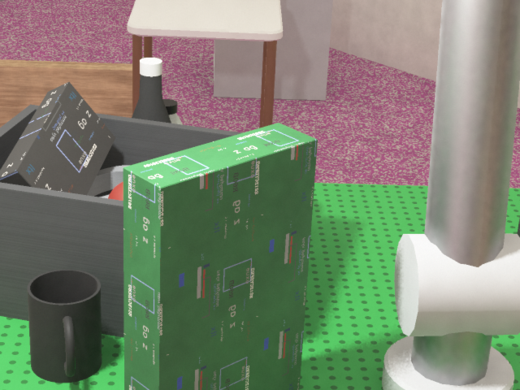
closest to cam between the box at x=59, y=145 and the mug at x=65, y=325? Tell me briefly.
the mug
What's the camera depth reading for point x=249, y=235? Tell me briefly.
That's 107.2 cm.
Find the distance between point x=135, y=244 and the camera. Tell me briefly.
Roughly 102.6 cm.
Estimate depth: point x=315, y=313. Tell me briefly.
About 137.2 cm.
Taking depth into account, what's the distance between the box at x=59, y=145 and the mug at x=65, y=325? Tell me briefly.
27.4 cm
Estimate the distance that separates point x=135, y=244 and point x=245, y=331. Tell me briefly.
Approximately 16.4 cm.
From this vantage point, how far off is point x=63, y=101? Tell me briefly.
138.2 cm, roughly.
How far is point x=240, y=387 from where the picture was taken? Tell me briefly.
Close to 114.3 cm.
